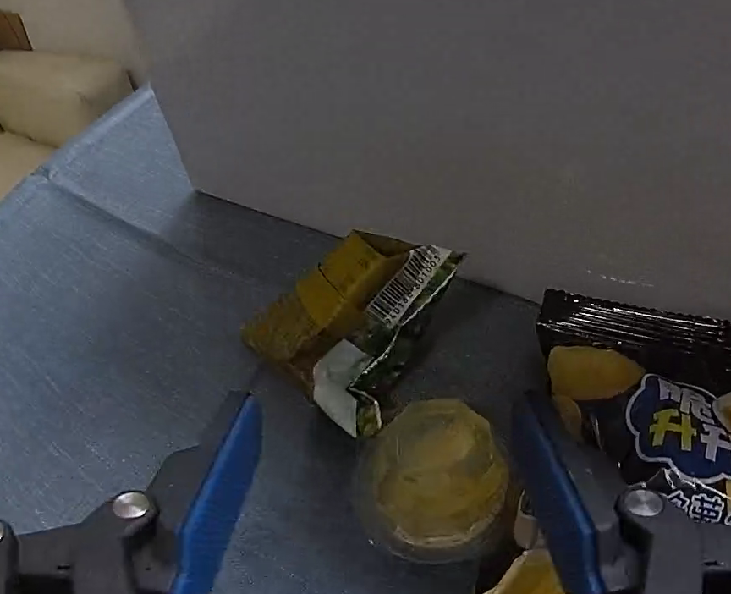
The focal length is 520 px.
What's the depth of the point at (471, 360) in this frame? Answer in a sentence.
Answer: The estimated depth of the point at (471, 360) from the camera is 16.4 centimeters.
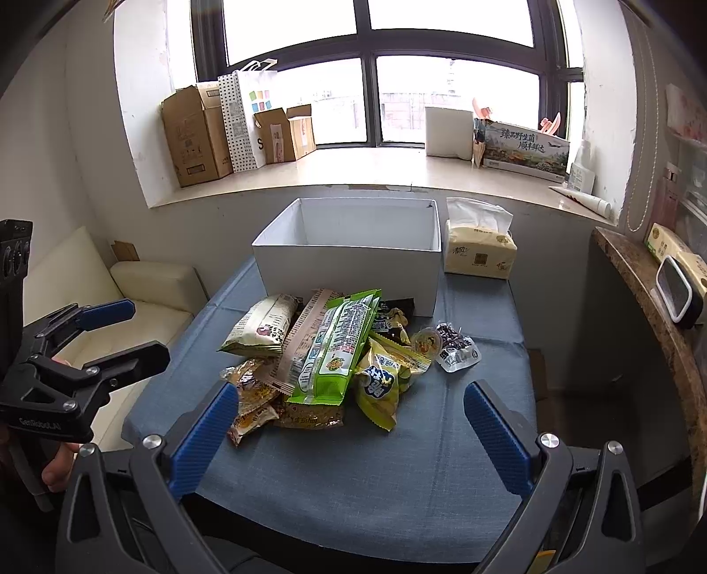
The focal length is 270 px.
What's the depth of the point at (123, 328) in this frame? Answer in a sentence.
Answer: The estimated depth of the point at (123, 328) from the camera is 86.5 centimeters.
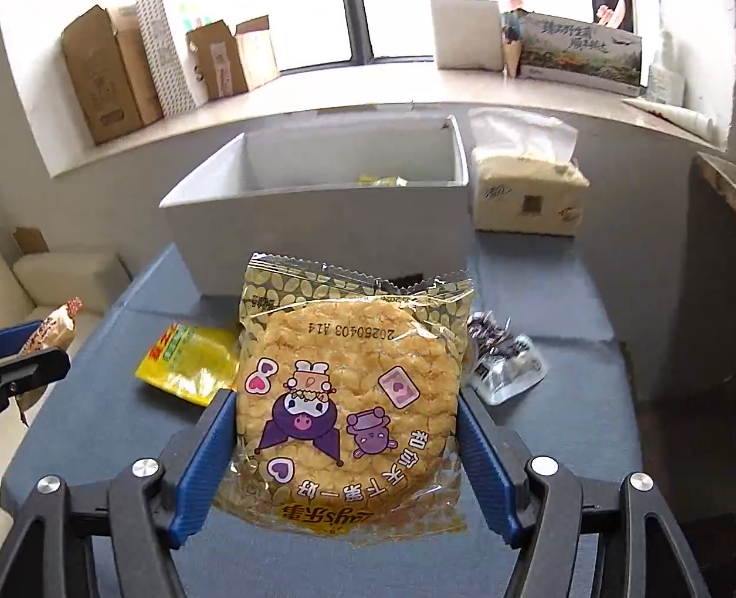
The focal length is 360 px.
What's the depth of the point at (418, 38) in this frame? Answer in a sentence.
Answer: The estimated depth of the point at (418, 38) from the camera is 82.3 centimeters.
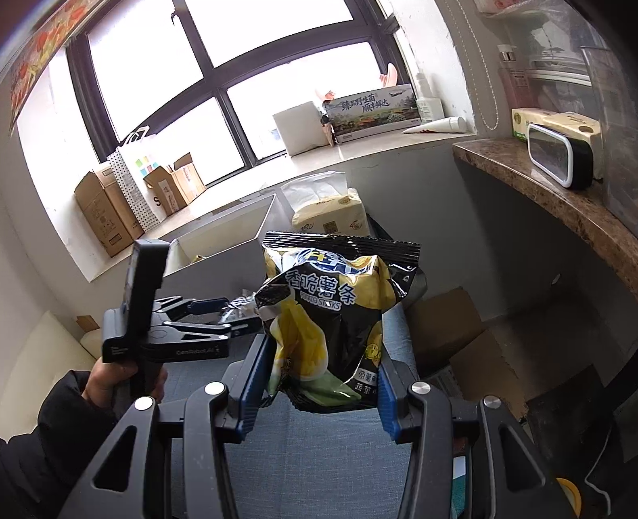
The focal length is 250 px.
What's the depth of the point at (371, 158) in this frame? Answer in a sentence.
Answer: The estimated depth of the point at (371, 158) from the camera is 51.5 centimeters.
